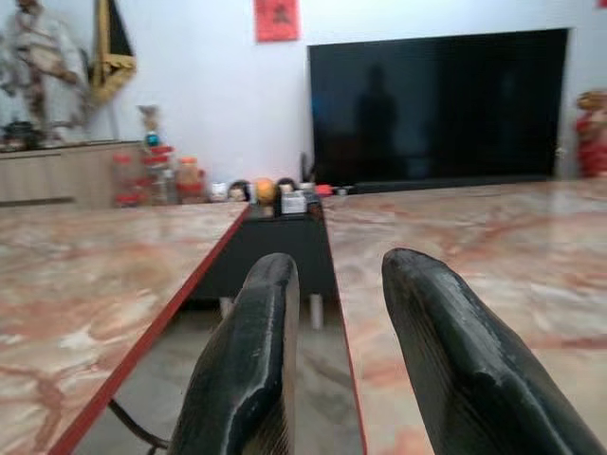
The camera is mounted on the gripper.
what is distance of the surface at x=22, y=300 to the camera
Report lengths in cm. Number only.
46.9

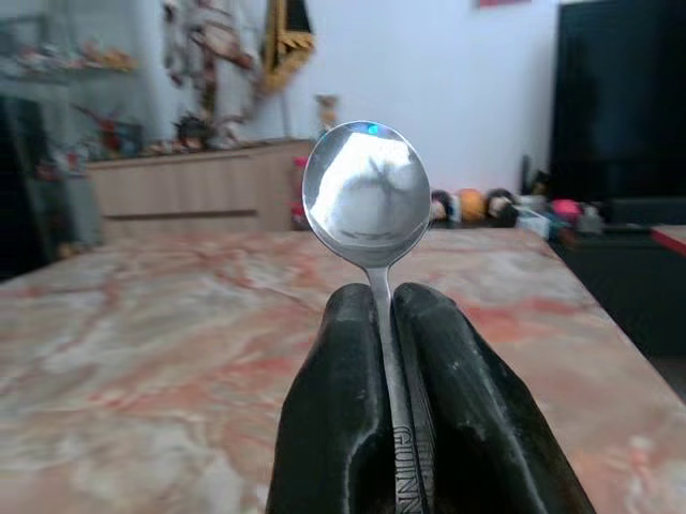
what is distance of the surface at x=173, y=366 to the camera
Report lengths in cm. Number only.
40.6

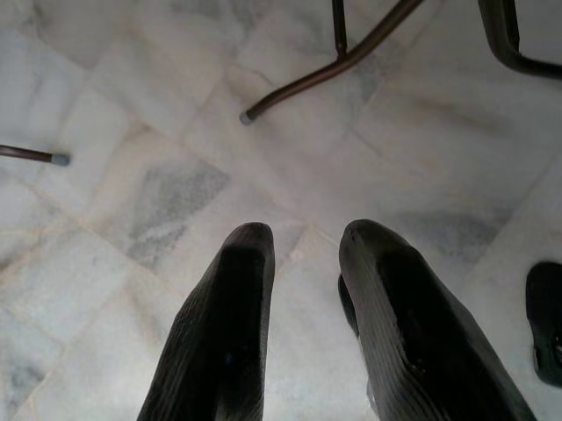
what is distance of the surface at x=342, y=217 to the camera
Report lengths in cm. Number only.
65.7

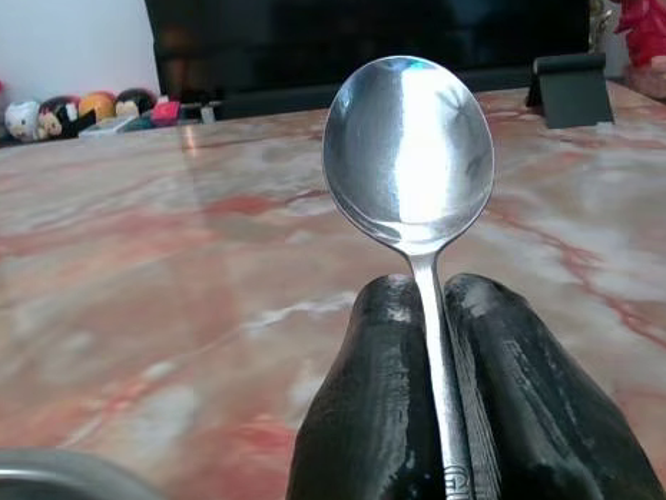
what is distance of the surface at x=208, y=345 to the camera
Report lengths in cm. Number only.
28.8

